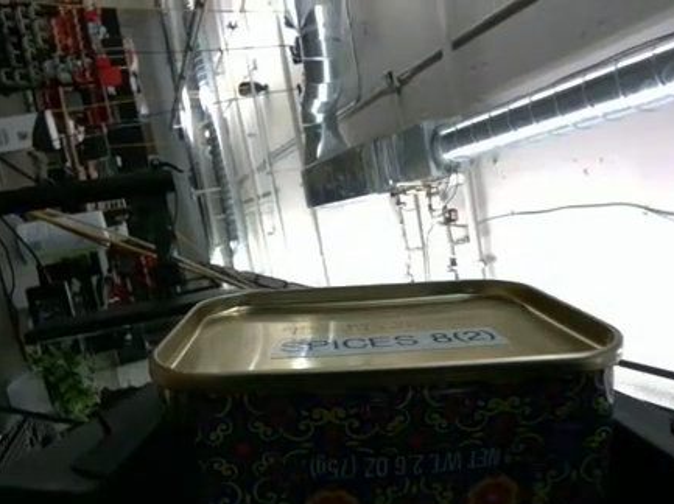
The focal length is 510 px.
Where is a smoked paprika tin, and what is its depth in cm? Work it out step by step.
Pixel: (394, 406)
Endpoints: (183, 421), (611, 419)
Span in the image = √((611 - 183)² + (421 - 419)²) = 428 px
Physical span ≈ 6.0 cm
Distance from the camera = focal length · physical span / span in the image = 510 · 6.0 / 428 = 7.1 cm
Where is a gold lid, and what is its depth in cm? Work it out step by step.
Pixel: (467, 329)
Endpoints: (159, 346), (606, 324)
Span in the image = √((606 - 159)² + (346 - 324)²) = 448 px
Physical span ≈ 7.0 cm
Distance from the camera = focal length · physical span / span in the image = 510 · 7.0 / 448 = 8.0 cm
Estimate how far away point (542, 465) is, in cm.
7.0
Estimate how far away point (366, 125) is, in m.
3.919
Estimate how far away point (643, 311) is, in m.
2.139
